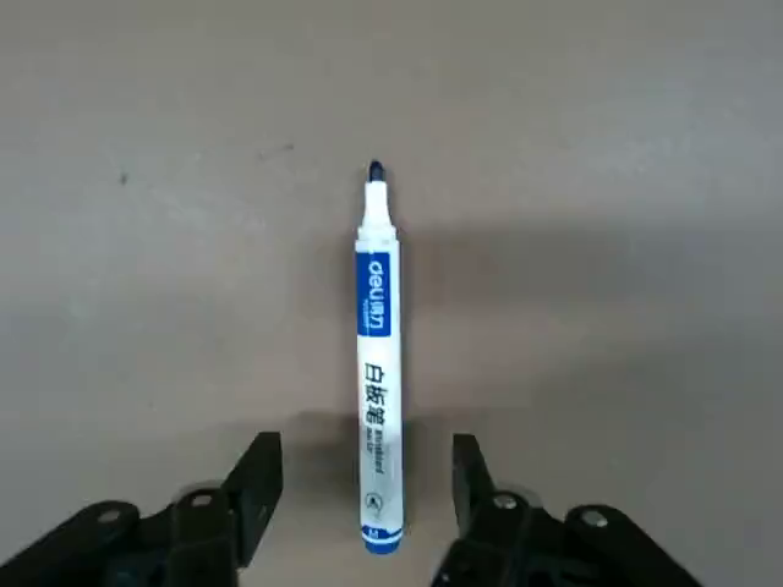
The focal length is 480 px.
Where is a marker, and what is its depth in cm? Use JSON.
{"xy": [376, 250], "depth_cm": 15.2}
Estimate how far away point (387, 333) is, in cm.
15.5
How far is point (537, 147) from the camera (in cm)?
16.5
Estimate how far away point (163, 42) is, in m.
0.159
